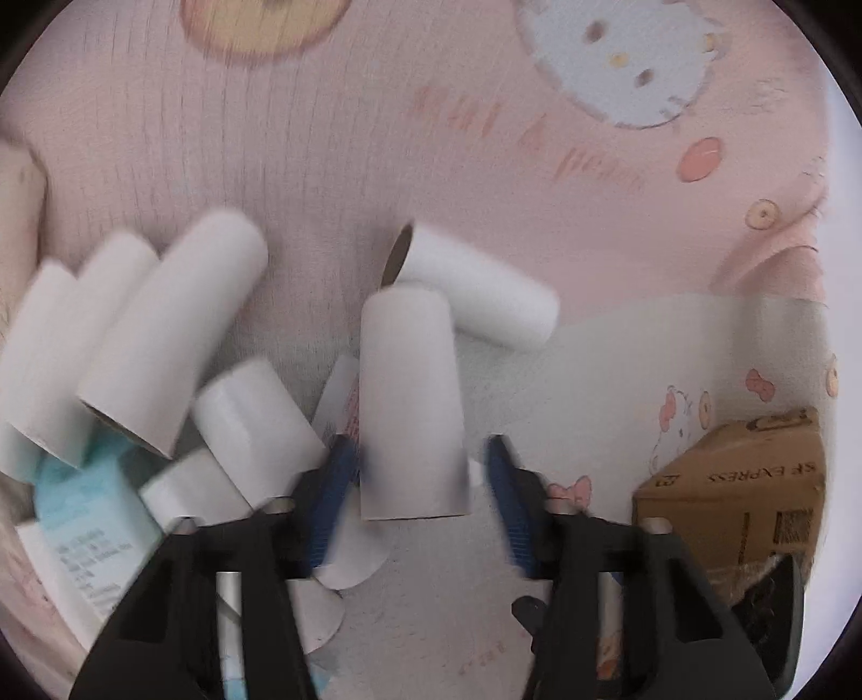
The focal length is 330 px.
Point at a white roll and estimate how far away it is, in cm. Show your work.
Position in the image: (411, 414)
Endpoints: (360, 403), (461, 399)
Span in pixels = √((461 − 360)² + (403 − 399)²) = 101 px
Physical span ≈ 3.9 cm
Distance = focal length × physical span ÷ span in pixels = 330 × 3.9 ÷ 101 = 12.7 cm
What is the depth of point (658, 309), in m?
0.315
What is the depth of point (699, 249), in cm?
29.2
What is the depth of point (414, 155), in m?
0.144
